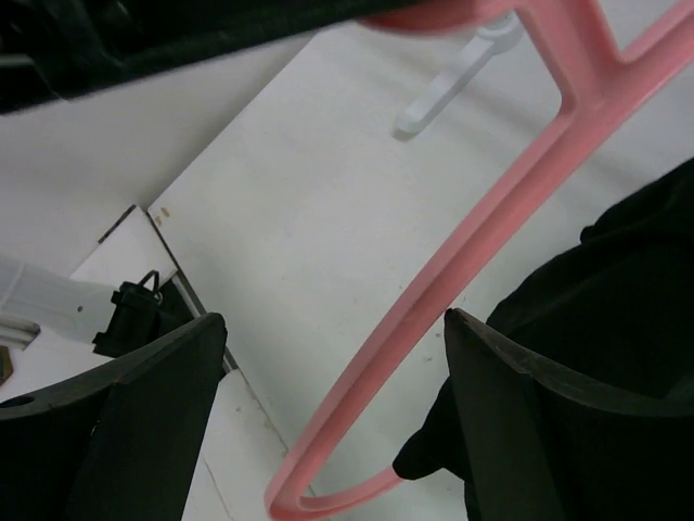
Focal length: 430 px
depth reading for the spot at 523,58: 0.53m
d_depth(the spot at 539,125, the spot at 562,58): 0.38m
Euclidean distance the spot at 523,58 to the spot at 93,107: 0.61m
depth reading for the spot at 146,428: 0.09m
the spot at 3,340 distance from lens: 0.72m
